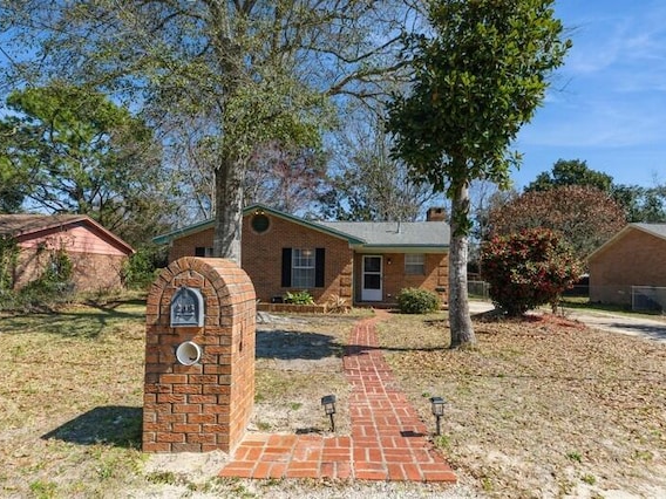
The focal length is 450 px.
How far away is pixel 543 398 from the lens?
545 centimetres

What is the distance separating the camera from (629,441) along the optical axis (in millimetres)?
4188

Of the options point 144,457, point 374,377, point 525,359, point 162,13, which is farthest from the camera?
point 162,13

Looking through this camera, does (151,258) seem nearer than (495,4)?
No

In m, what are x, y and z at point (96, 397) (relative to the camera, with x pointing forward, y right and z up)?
(5.52, -2.82, -1.77)

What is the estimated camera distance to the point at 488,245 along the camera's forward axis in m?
13.4

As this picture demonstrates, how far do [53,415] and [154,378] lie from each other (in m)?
1.88

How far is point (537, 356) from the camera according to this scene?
8.06 meters

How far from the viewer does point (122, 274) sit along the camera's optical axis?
74.3ft

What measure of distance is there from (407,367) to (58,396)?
484cm

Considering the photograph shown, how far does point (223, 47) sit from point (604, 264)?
24070 millimetres

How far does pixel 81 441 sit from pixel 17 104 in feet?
90.2

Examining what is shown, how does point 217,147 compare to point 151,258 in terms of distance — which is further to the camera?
point 151,258

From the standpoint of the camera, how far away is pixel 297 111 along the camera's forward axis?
9452 mm

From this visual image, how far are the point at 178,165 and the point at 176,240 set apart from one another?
19.8 ft

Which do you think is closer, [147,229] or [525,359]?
[525,359]

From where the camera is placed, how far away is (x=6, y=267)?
1615 centimetres

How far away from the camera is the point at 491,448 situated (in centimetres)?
400

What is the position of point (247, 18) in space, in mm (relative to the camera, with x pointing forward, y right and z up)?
(10250, -1903, 5202)

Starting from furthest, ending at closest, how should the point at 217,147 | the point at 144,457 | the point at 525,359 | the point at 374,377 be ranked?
the point at 217,147
the point at 525,359
the point at 374,377
the point at 144,457

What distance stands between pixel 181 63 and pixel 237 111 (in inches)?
54.1

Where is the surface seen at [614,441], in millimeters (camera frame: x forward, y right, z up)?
(4189, 2662, -1809)

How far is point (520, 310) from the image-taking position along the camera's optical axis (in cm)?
1296
